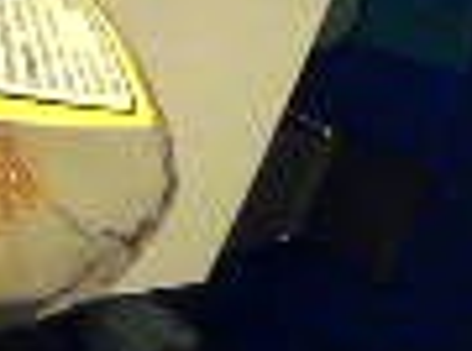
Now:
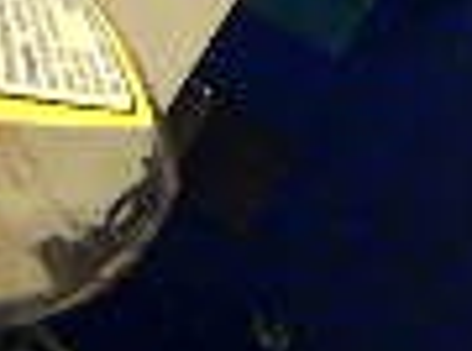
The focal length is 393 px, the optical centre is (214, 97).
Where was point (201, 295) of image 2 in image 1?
[345, 350]
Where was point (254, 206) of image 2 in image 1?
[393, 249]
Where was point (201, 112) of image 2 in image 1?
[321, 151]
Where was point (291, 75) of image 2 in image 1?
[413, 103]
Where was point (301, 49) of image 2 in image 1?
[419, 73]
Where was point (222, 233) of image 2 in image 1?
[363, 281]
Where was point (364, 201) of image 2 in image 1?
out of view
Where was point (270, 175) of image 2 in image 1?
[406, 213]
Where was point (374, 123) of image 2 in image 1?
out of view
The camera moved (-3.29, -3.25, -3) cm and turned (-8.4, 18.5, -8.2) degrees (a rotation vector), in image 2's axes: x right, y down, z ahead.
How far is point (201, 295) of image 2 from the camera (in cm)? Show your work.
Same point in image 1: (345, 350)
Lens distortion: too large to triangulate
Estimated depth ≈ 162.3 cm
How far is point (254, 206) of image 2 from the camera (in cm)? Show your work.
Same point in image 1: (393, 249)
Lens distortion: too large to triangulate
Estimated depth ≈ 150.1 cm
